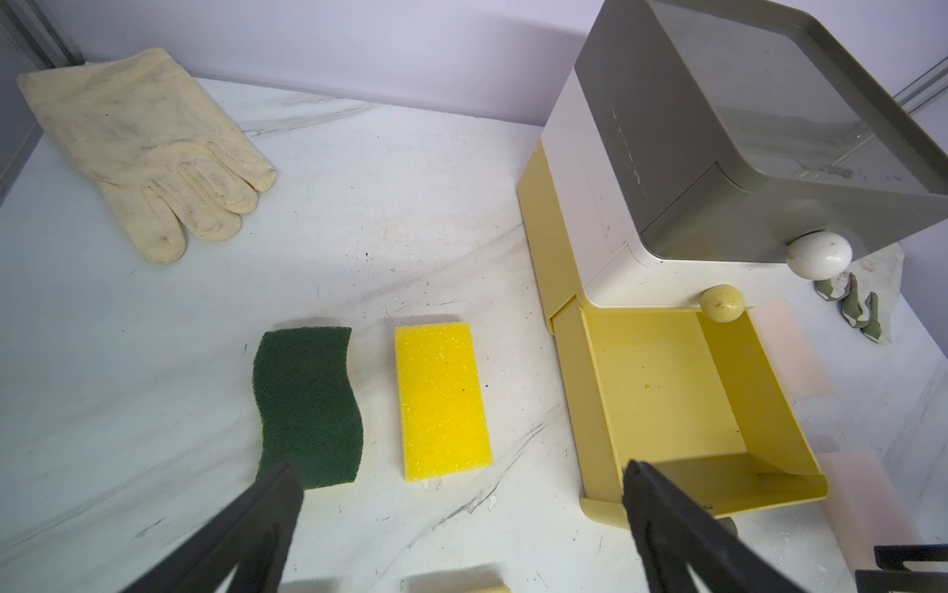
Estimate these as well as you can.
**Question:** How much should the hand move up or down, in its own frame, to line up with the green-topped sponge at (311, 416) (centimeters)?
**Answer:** Down 10.0 cm

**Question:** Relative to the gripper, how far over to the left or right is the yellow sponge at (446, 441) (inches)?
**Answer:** Left 0.6 in

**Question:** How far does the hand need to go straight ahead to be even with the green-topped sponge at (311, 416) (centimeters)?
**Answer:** 11.7 cm

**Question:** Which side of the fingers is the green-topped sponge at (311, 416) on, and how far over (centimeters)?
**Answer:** Left 11.4 cm

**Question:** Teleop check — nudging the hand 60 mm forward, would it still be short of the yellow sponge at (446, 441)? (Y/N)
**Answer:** Y

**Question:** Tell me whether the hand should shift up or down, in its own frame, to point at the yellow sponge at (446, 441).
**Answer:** Down

